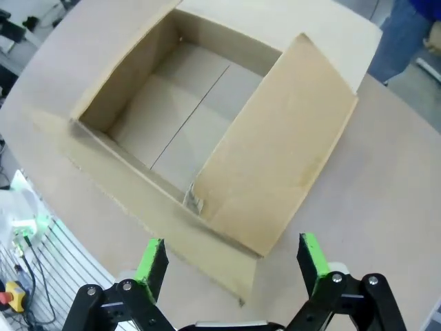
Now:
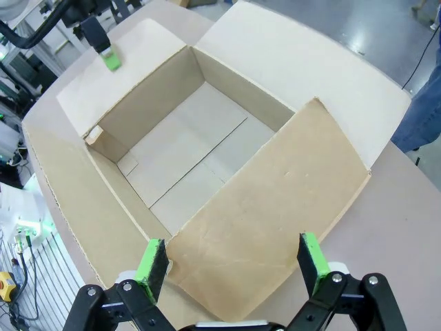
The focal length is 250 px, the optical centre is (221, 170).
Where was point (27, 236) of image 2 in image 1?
[25, 237]
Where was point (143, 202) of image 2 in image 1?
[143, 164]
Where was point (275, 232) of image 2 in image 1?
[288, 155]
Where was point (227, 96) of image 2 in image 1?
[205, 49]
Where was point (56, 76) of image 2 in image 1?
[14, 75]
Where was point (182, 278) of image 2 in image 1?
[213, 215]
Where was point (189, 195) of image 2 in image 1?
[188, 147]
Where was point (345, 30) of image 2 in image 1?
out of view
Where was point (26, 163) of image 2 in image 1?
[1, 170]
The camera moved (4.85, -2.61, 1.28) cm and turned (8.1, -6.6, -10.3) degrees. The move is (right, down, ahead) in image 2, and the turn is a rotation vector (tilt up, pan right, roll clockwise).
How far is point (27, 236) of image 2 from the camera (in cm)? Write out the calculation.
In image 1: (25, 237)
Lens distortion: too large to triangulate
Depth ~ 56.3 cm
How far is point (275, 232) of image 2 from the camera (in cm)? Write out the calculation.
In image 1: (288, 155)
Lens distortion: small
Without the rotation = (288, 155) rotated by (-8.1, 6.6, 10.3) degrees = (319, 206)
Disparity in x = 319 - 275 = 44 px
Pixels from centre = 319 - 221 = 98 px
Depth = (focal length * move right - pixels from centre * move ahead) / disparity = (250 * 4.85 - 98 * 1.28) / 44 = (1212.5 - 125.44) / 44 = 1087.06 / 44 = 24.7 cm
